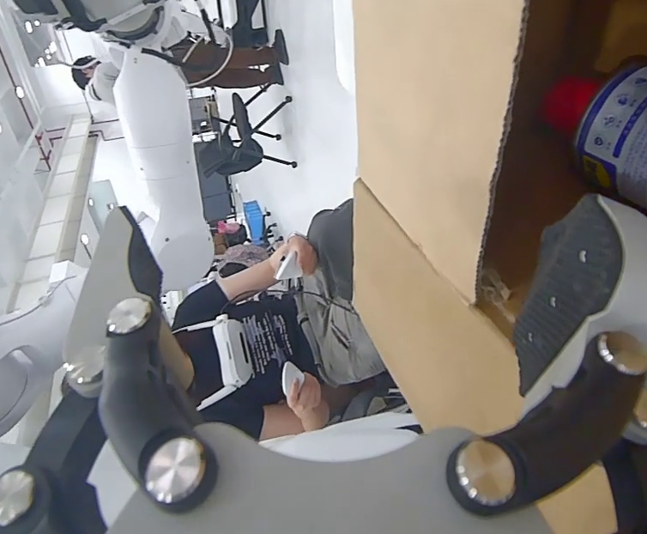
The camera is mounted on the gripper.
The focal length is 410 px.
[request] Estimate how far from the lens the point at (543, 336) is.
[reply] 8.7cm
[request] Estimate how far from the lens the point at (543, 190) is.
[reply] 20.1cm
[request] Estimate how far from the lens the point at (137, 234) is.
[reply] 11.1cm
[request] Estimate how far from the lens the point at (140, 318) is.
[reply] 9.0cm
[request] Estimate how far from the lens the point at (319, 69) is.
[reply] 229.6cm
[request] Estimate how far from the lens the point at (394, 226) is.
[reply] 21.7cm
